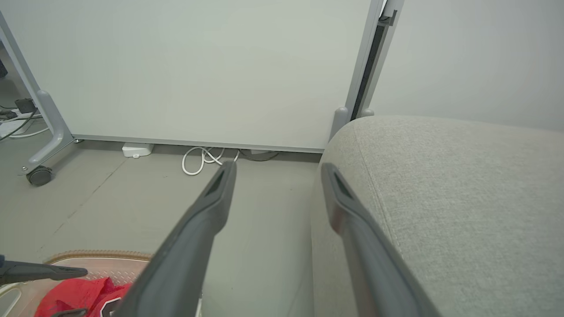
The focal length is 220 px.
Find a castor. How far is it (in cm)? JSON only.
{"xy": [40, 174], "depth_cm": 64.4}
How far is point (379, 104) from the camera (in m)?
0.661
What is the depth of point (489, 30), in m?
0.514
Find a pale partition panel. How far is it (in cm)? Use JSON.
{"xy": [198, 66], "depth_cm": 60.2}
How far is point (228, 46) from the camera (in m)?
0.569
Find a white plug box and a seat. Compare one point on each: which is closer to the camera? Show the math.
White plug box: pixel (137, 149), depth ~ 78.9 cm
Seat: pixel (440, 198), depth ~ 21.8 cm
Compare the depths: 21.8 < 78.9
Answer: seat
